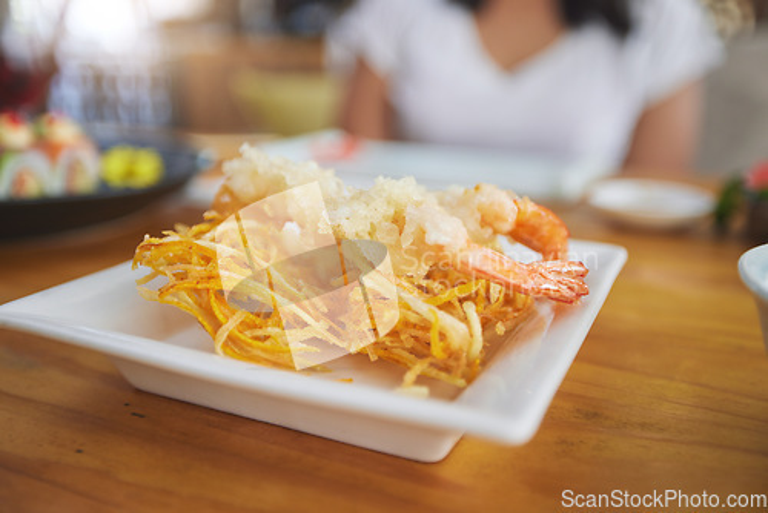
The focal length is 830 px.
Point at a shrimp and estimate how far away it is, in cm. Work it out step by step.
Location: (427, 223)
Edges: (231, 171), (584, 266)
Apparent size = √((584 − 231)² + (266 − 171)²) = 366 px
Real size ≈ 11.3 cm
Depth = focal length × real size / apparent size = 830 × 11.3 / 366 = 25.6 cm
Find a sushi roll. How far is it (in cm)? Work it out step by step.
Location: (68, 155)
Edges: (49, 112), (85, 192)
Apparent size = √((85 − 49)² + (192 − 112)²) = 88 px
Real size ≈ 4.5 cm
Depth = focal length × real size / apparent size = 830 × 4.5 / 88 = 42.4 cm
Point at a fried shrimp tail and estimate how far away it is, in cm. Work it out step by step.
Location: (527, 274)
Edges: (458, 258), (589, 289)
Apparent size = √((589 − 458)² + (289 − 258)²) = 135 px
Real size ≈ 3.9 cm
Depth = focal length × real size / apparent size = 830 × 3.9 / 135 = 24.0 cm
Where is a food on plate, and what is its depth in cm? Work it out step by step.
Location: (374, 254)
Edges: (134, 260), (582, 278)
Apparent size = √((582 − 134)² + (278 − 260)²) = 448 px
Real size ≈ 13.4 cm
Depth = focal length × real size / apparent size = 830 × 13.4 / 448 = 24.8 cm
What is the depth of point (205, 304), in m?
0.25
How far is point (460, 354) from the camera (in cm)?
23.2
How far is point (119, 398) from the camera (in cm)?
25.0
